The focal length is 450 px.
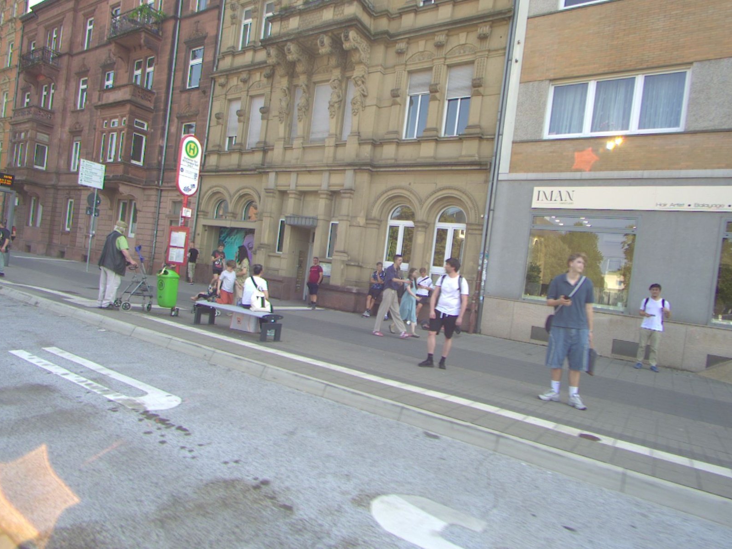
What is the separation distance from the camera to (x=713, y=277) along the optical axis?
10054 mm

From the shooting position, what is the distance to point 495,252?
12954mm

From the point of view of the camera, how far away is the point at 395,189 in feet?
48.7

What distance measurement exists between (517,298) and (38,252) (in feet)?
97.4

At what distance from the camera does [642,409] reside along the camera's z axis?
6103 millimetres

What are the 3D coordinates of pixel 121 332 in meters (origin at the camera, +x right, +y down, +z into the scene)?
(-4.02, 0.92, 7.50)

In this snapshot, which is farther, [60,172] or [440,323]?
[60,172]

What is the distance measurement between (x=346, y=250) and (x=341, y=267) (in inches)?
23.4

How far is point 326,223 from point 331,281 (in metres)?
2.12

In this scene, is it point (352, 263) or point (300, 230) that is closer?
point (352, 263)

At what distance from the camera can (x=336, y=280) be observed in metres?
15.4

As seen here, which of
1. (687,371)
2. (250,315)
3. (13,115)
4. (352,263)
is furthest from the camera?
(13,115)

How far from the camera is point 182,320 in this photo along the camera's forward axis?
8.85 metres

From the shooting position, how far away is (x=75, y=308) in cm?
862

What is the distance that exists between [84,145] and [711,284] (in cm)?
3057

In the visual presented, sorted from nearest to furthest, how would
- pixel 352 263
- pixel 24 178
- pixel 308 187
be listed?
pixel 352 263
pixel 308 187
pixel 24 178

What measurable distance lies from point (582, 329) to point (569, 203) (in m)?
7.24

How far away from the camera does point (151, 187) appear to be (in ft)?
72.4

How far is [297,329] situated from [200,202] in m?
12.7

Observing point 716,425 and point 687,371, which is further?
point 687,371

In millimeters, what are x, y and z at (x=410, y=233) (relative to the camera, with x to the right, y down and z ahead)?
(1776, -1591, 18143)

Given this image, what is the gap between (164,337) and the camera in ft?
22.6

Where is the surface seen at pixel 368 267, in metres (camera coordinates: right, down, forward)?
(0.11, -0.23, 15.29)
